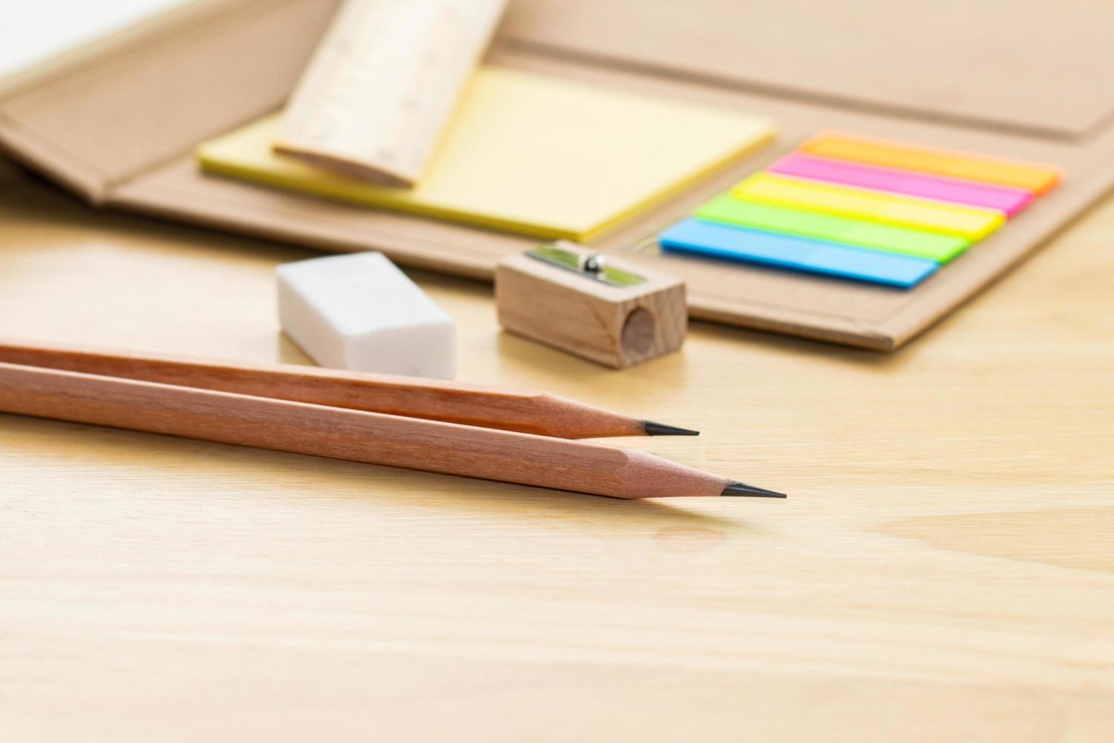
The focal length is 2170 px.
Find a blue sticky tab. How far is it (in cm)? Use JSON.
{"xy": [794, 253], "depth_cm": 31.4}
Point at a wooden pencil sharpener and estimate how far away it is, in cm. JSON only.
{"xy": [590, 303], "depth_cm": 29.2}
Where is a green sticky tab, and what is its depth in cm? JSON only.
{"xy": [831, 227], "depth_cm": 32.1}
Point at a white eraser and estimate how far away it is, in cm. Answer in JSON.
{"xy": [364, 318], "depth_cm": 28.2}
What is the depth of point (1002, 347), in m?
0.295
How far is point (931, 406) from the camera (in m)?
0.279
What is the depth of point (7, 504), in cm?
25.7
